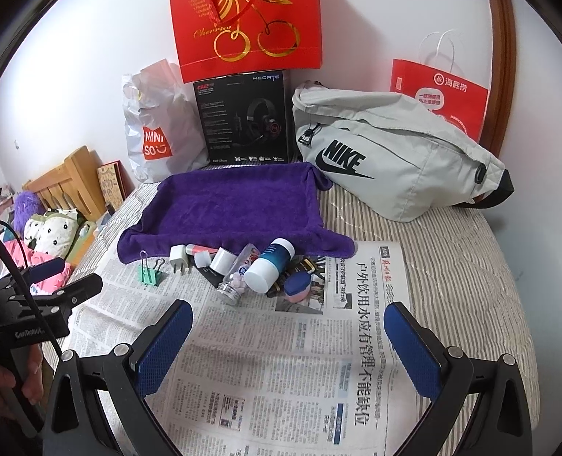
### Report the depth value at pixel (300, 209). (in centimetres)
39.5 cm.

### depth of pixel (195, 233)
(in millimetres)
373 mm.

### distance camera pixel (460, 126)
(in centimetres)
34.1 cm.

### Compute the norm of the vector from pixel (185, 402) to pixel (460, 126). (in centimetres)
67.5 cm.

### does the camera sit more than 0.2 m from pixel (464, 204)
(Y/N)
Y.

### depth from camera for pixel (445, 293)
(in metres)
0.248 m.

